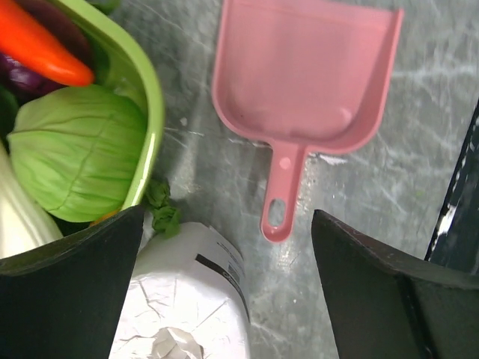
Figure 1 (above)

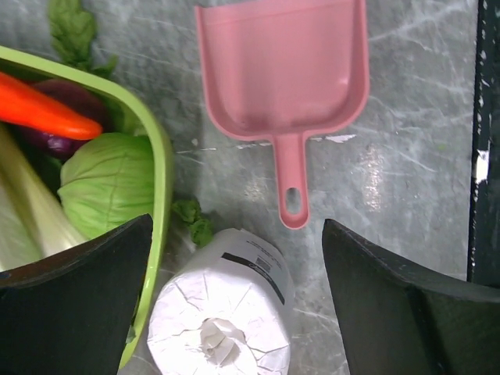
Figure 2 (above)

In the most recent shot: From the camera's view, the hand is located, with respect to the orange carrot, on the right.
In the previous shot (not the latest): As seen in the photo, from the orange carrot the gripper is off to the right.
